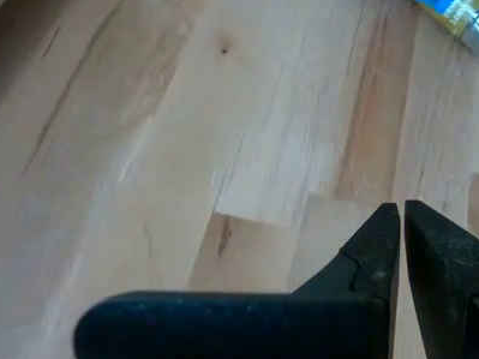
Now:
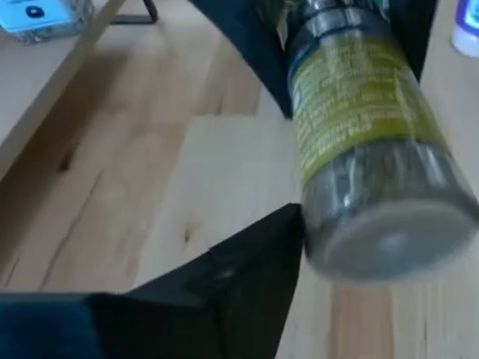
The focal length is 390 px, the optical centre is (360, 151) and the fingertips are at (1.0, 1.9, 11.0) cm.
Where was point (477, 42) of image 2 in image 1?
out of view
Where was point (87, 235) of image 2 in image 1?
[126, 25]
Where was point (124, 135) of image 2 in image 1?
out of view
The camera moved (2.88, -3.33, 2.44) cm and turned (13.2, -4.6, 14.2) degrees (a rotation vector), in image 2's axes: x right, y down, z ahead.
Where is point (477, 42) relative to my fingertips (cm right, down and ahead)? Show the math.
In image 1: out of view, so can't triangulate
Depth by eye ≈ 28.5 cm
Right of the camera = (x - centre x) × depth / focal length = (477 - 360) × 28.5 / 390 = 8.6 cm
Down from the camera = (y - centre y) × depth / focal length = (42 - 151) × 28.5 / 390 = -8.0 cm
Offset = (right, down, depth) - fingertips = (8.6, -8.0, 28.5) - (1.0, 1.9, 11.0) = (7.6, -9.9, 17.5) cm
If I closed now, would that point be between the fingertips? no
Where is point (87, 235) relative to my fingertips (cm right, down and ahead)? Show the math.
In image 1: (126, 25)
Lens distortion: small
Corrected for the turn = (126, 25) rotated by (-13.2, 4.6, -14.2) degrees = (161, 174)
Disparity in x = 161 - 87 = 74 px
Pixels from centre = 161 - 360 = -199 px
Depth = (focal length × move right - pixels from centre × move ahead) / disparity = (390 × 2.88 - (-199) × 2.44) / 74 = (1123.2 - (-485.56)) / 74 = 1608.76 / 74 = 21.7 cm
Right of the camera ≈ -15.4 cm
Down from the camera ≈ 4.8 cm
Offset = (right, down, depth) - fingertips = (-15.4, 4.8, 21.7) - (1.0, 1.9, 11.0) = (-16.4, 2.9, 10.7) cm
If I closed now, would that point be between the fingertips? no
